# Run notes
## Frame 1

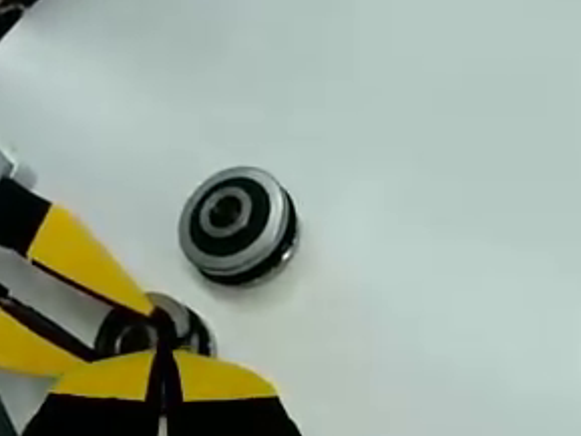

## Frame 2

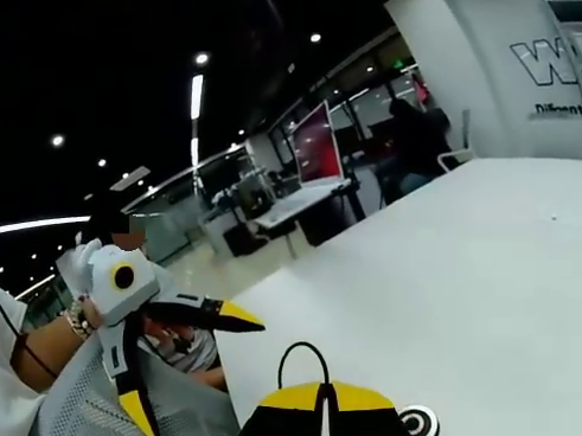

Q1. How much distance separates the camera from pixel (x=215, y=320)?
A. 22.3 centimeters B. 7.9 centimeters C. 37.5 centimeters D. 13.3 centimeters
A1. A

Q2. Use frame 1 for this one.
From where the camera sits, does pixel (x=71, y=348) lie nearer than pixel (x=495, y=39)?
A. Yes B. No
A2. A

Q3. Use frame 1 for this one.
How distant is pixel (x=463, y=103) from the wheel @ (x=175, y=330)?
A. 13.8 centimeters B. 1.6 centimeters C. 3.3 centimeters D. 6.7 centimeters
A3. A

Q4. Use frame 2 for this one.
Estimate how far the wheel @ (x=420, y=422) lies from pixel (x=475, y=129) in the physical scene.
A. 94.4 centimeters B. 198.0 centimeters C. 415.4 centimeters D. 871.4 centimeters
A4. B

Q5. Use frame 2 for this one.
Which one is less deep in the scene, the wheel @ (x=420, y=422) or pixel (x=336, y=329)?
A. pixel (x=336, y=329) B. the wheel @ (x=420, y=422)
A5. B

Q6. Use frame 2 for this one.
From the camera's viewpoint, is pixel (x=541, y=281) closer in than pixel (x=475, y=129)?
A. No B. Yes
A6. B

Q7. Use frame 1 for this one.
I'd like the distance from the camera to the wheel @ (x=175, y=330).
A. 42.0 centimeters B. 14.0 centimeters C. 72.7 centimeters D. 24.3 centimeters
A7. B

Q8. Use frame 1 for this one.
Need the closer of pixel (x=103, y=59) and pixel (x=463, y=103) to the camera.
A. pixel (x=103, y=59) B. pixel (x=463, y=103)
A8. B

